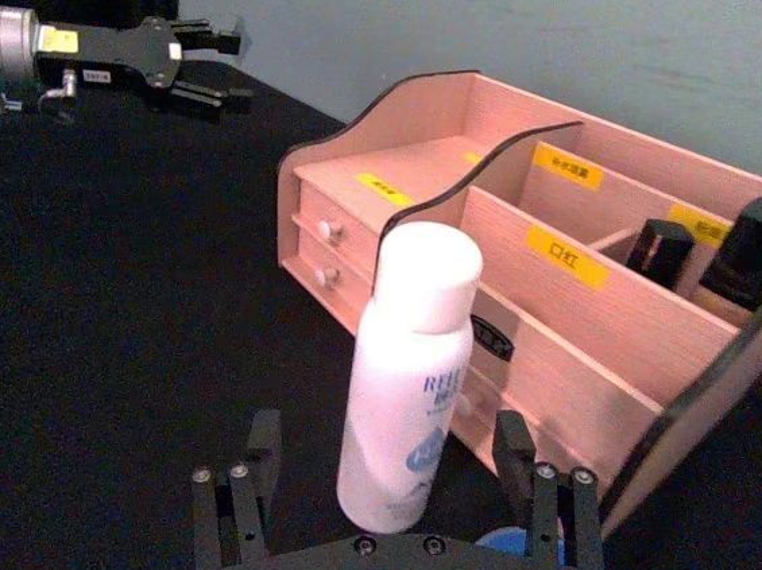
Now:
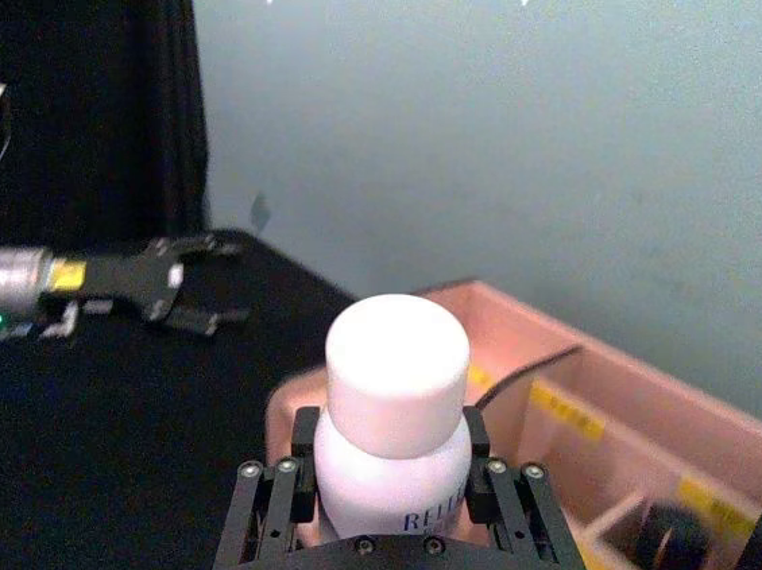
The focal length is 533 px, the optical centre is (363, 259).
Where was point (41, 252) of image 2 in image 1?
[28, 13]
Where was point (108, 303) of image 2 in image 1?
[105, 74]
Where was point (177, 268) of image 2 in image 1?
[176, 46]
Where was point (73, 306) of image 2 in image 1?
[70, 72]
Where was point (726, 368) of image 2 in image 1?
[707, 150]
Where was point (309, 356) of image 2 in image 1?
hidden
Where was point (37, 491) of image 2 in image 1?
[50, 258]
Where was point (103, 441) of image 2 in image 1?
[107, 223]
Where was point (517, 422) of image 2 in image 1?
[519, 184]
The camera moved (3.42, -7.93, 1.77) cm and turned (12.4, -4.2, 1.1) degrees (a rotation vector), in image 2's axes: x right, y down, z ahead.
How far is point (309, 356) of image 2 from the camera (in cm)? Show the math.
Match in image 1: hidden, so can't triangulate
Depth ≈ 57.6 cm
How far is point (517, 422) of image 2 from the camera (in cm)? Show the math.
Match in image 1: (519, 184)
Lens distortion: small
With the camera's turn undone = (519, 184) rotated by (-12.4, 4.2, -1.1) degrees = (561, 296)
Shift in y = 296 − 422 = -126 px
Pixels from centre = 296 − 259 = 37 px
Depth = (focal length × move down − pixels from centre × move ahead) ÷ shift = (533 × (-7.93) − 37 × 1.77) ÷ (-126) = (-4226.69 − 65.49) ÷ (-126) = -4292.18 ÷ (-126) = 34.1 cm
